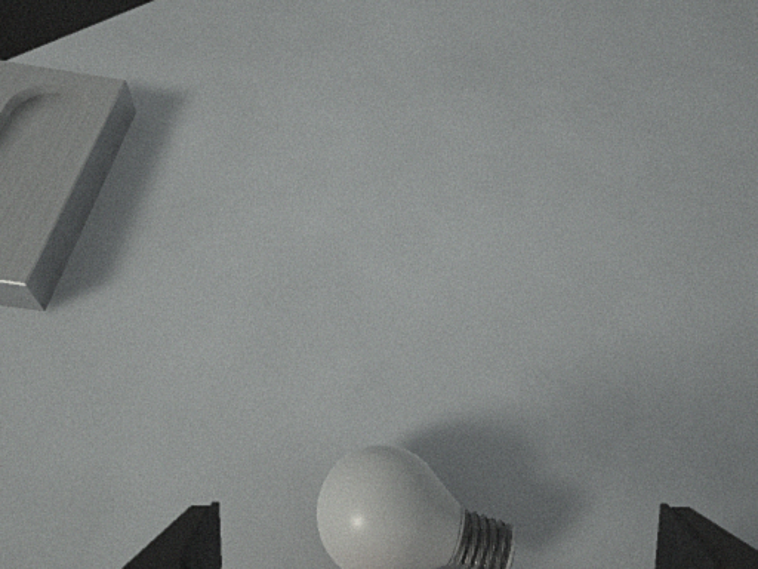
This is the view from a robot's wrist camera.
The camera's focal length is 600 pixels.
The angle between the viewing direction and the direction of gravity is 32 deg.
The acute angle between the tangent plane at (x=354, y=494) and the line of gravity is 60 deg.
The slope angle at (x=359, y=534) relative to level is 39 deg.
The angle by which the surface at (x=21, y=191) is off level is 0 deg.
